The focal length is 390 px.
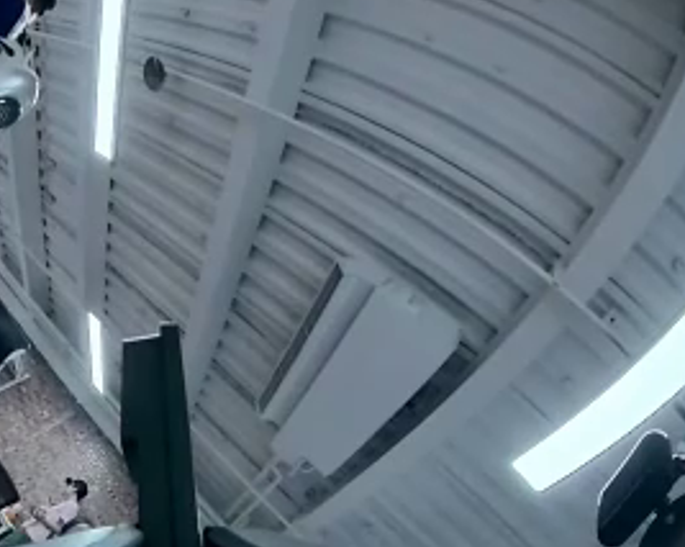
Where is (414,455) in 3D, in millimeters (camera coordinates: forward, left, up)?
(2258, -477, -1037)

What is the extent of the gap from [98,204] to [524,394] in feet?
12.085

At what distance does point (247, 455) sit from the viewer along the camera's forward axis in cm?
346.1

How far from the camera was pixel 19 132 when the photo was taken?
3224 millimetres

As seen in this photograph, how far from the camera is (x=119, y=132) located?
9.765 ft

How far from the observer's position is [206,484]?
3.701 metres

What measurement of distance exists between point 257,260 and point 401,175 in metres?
1.199

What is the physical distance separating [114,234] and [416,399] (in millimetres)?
3120

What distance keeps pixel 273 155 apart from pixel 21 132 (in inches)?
127.34

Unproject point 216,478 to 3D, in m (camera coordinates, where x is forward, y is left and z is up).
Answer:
(3.598, 1.193, -2.178)

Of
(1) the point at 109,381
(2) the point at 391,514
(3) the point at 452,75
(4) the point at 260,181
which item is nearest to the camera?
(3) the point at 452,75

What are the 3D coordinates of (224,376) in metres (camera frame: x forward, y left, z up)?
(3.321, 1.021, -0.924)

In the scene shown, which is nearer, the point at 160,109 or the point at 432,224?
the point at 432,224

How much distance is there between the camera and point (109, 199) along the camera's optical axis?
10.743 feet

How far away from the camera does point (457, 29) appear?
185.2cm

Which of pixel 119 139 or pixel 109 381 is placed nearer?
pixel 119 139

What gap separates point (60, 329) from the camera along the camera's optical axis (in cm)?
392.7

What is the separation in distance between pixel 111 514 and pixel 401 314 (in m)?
3.718

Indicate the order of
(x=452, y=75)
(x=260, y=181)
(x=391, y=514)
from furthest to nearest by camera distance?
1. (x=391, y=514)
2. (x=260, y=181)
3. (x=452, y=75)

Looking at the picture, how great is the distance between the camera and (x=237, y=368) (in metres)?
3.211

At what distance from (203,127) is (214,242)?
33.67 inches

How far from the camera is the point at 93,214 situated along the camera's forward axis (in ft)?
10.531

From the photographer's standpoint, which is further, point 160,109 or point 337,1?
point 160,109
